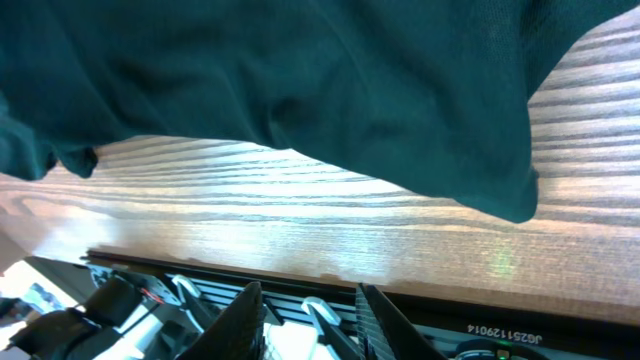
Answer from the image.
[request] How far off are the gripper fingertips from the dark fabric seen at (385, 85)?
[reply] 10.5cm
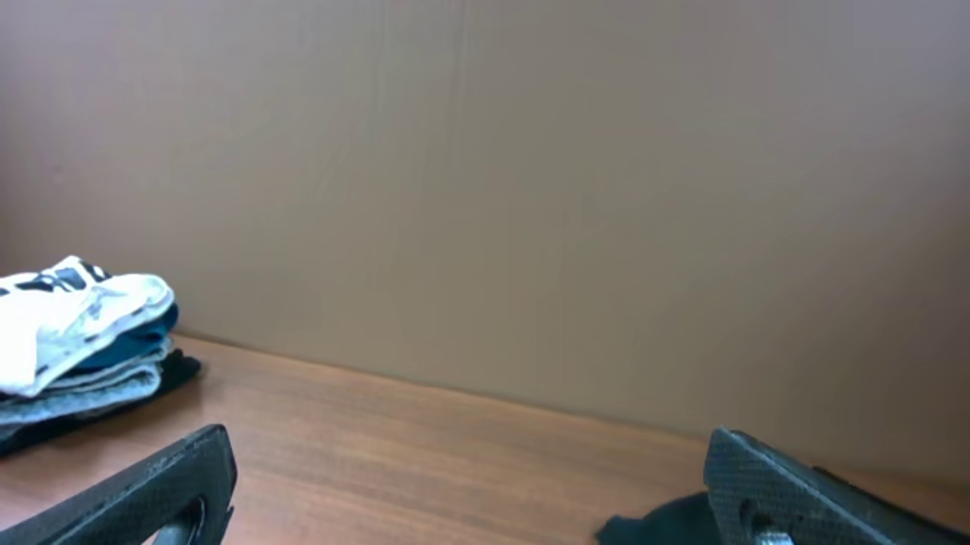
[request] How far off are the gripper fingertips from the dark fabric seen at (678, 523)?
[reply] 42.9cm
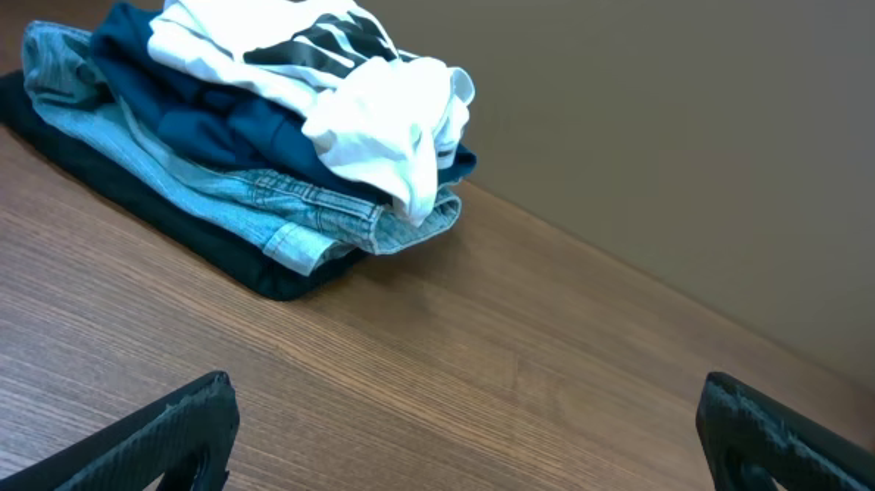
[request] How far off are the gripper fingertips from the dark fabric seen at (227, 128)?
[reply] 29.6cm
